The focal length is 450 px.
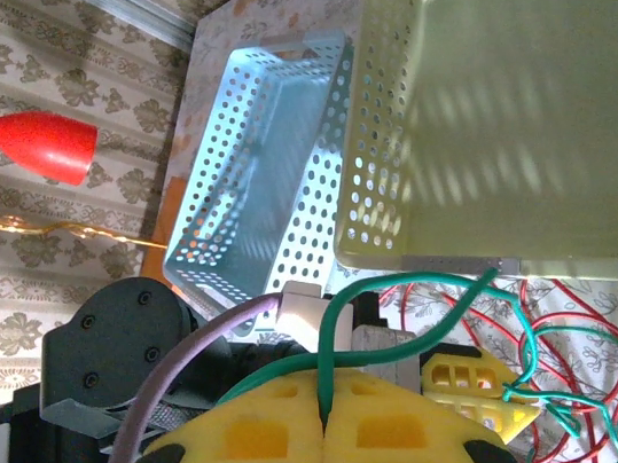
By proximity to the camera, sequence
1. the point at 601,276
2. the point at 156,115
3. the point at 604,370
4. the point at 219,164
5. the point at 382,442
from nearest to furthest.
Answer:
the point at 382,442 < the point at 601,276 < the point at 604,370 < the point at 219,164 < the point at 156,115

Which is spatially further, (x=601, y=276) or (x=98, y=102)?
(x=98, y=102)

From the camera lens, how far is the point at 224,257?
596 mm

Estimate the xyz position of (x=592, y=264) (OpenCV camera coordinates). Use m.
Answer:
(0.141, 0.016, 0.219)

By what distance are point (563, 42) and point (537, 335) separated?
218mm

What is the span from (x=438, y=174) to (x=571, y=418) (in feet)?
0.68

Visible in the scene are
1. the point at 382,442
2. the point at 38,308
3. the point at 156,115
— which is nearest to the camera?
the point at 382,442

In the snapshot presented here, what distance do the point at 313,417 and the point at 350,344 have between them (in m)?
0.10

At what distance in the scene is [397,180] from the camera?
39.9cm

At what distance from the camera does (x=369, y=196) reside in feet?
1.22

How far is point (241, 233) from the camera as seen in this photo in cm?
58.7

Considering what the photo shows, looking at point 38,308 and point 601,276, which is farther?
point 38,308

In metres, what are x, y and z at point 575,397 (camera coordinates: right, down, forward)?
(0.164, 0.102, 0.273)

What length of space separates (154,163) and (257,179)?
37.6 centimetres

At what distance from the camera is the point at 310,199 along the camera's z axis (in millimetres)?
409

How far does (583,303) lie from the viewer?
289 mm

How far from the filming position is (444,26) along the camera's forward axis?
1.352 feet

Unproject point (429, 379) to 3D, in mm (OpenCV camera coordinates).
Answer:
(58, 72, 216)

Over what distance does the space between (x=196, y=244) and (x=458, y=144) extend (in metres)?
0.34

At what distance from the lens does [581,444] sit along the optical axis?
277mm

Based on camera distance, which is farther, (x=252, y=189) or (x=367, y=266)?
(x=252, y=189)

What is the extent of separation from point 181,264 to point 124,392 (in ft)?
1.28

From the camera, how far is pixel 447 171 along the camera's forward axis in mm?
381
